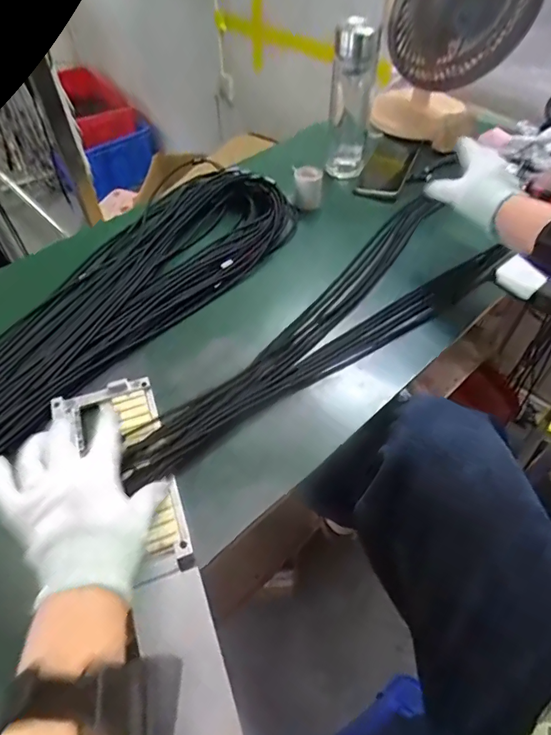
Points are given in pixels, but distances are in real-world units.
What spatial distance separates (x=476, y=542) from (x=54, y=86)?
1181mm

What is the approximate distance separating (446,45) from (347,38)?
0.279 m

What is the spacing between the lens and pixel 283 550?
0.959 metres

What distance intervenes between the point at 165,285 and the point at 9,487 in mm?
327

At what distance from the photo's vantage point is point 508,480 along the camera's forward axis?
43.9cm

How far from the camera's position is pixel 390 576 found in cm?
47.1

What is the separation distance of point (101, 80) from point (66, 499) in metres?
2.471

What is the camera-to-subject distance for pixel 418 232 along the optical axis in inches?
25.16

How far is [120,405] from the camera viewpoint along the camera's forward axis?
0.467 meters

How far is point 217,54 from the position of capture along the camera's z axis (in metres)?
1.614

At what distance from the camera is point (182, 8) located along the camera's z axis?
4.929 ft

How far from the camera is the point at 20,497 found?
12.93 inches

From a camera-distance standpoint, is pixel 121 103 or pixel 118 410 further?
pixel 121 103

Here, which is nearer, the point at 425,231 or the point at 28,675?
the point at 28,675

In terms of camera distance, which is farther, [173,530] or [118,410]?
[118,410]

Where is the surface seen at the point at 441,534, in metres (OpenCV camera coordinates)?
(0.167, 0.168, 0.449)

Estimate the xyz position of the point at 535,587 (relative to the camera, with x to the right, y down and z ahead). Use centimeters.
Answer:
(24.4, 20.6, 41.8)

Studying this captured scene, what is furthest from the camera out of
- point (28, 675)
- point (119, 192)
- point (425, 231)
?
point (119, 192)

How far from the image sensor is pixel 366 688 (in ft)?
2.954

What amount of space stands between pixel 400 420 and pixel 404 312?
0.520 ft

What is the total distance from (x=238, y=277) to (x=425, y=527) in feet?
1.224

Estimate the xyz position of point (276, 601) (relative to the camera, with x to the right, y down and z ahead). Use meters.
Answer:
(0.003, 0.499, 0.952)

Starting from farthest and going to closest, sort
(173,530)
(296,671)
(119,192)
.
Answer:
(119,192) → (296,671) → (173,530)
